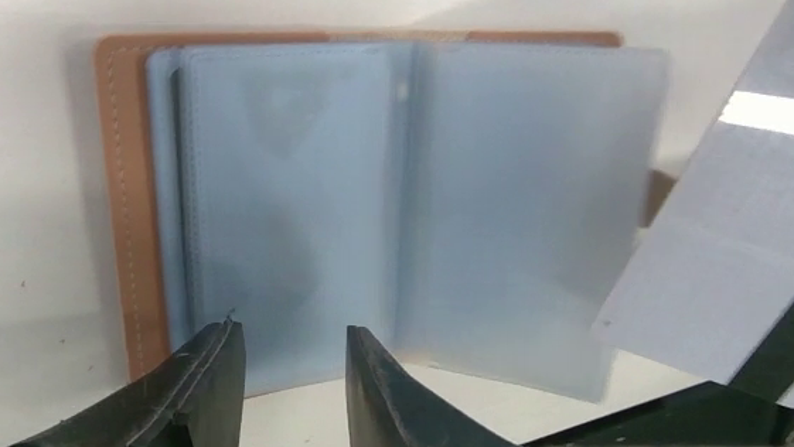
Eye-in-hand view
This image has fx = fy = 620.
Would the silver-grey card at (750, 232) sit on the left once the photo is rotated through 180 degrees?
yes

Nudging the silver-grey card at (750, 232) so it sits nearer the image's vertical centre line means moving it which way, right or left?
left

